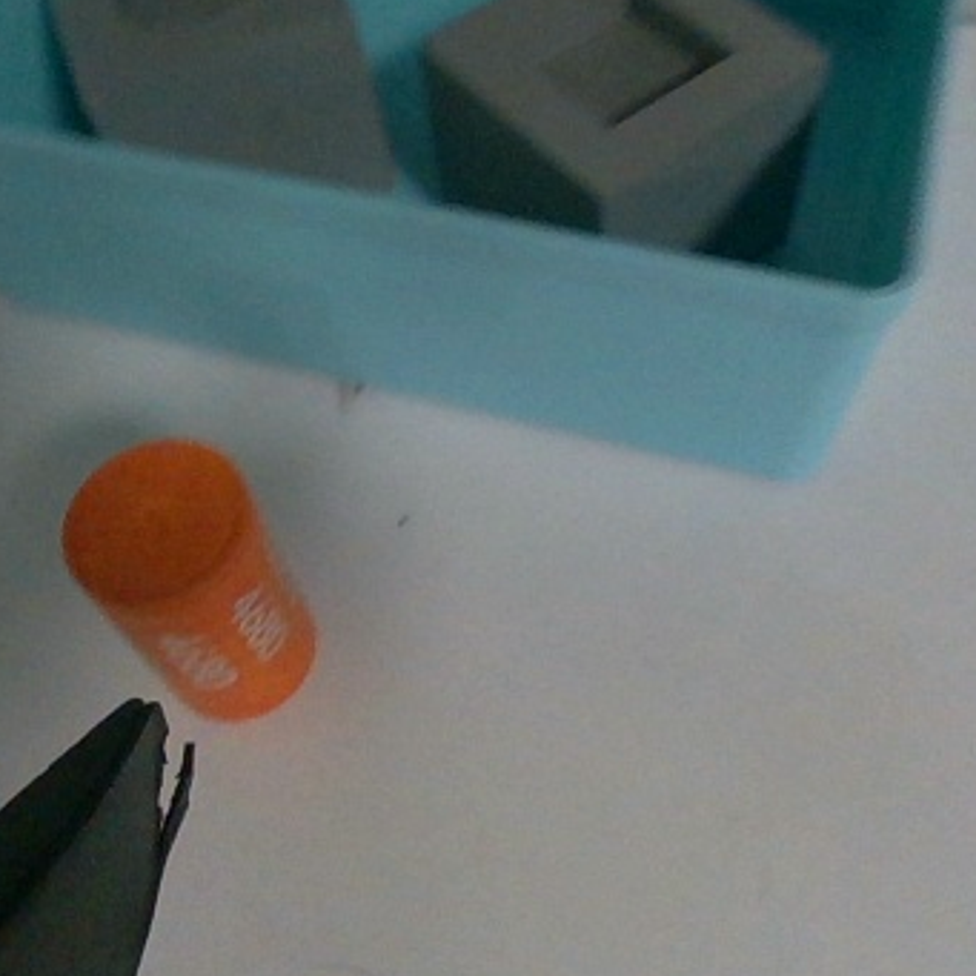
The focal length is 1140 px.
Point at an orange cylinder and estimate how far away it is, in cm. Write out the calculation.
Location: (164, 542)
Endpoints: (129, 637), (262, 524)
Size in the image = √((262 − 129)² + (637 − 524)²) = 175 px
True size ≈ 4.1 cm
Distance = focal length × true size / size in the image = 1140 × 4.1 / 175 = 26.7 cm
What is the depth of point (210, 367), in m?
0.395
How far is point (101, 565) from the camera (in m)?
0.264
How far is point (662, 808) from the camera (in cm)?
30.6
